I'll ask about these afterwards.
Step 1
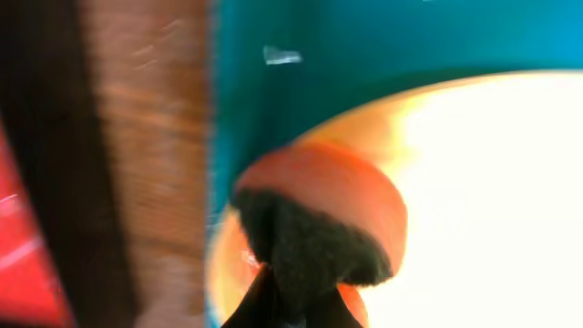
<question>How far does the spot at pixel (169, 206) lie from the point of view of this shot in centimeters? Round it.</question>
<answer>approx. 13 cm</answer>
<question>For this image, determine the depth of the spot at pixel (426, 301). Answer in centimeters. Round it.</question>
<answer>approx. 13 cm</answer>
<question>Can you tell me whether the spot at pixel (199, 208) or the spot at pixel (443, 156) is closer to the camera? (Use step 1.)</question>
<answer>the spot at pixel (443, 156)</answer>
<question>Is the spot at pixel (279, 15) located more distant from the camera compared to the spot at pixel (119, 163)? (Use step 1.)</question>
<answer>no</answer>
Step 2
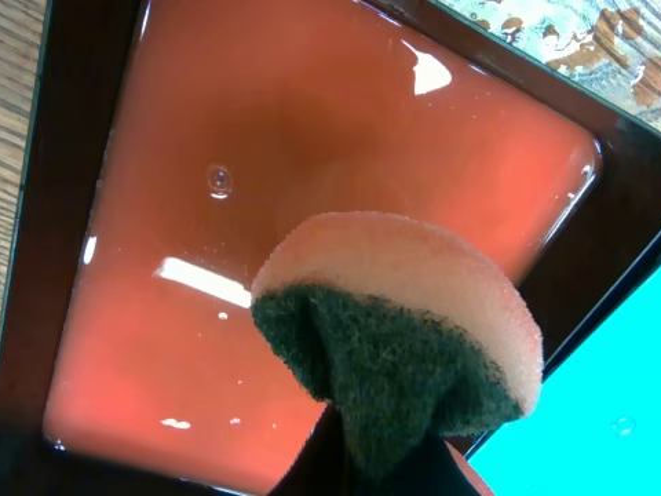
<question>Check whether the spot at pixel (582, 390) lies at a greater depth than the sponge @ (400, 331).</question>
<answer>yes</answer>
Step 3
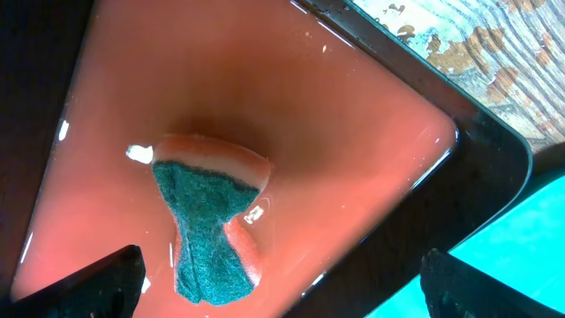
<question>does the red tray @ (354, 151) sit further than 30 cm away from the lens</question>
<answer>no</answer>
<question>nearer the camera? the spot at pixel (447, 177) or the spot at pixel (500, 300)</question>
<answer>the spot at pixel (500, 300)</answer>
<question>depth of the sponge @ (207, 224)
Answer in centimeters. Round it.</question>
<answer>approx. 13 cm</answer>
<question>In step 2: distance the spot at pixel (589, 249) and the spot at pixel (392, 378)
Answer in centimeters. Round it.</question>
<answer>approx. 13 cm</answer>
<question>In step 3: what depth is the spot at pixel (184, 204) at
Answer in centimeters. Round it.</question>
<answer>approx. 13 cm</answer>
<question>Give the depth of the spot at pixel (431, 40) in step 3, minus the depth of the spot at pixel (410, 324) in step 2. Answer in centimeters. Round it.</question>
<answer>5 cm</answer>
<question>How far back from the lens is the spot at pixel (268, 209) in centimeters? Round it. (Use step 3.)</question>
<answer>approx. 16 cm</answer>
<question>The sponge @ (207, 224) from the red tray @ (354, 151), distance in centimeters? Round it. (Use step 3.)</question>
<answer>approx. 8 cm</answer>
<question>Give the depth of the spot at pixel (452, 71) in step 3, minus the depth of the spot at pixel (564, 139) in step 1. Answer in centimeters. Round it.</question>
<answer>4 cm</answer>
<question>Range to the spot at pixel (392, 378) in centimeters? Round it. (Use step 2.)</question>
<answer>approx. 7 cm</answer>
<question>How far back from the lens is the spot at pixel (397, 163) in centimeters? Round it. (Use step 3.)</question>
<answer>approx. 15 cm</answer>
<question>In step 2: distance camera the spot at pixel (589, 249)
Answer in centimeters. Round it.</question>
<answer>approx. 16 cm</answer>
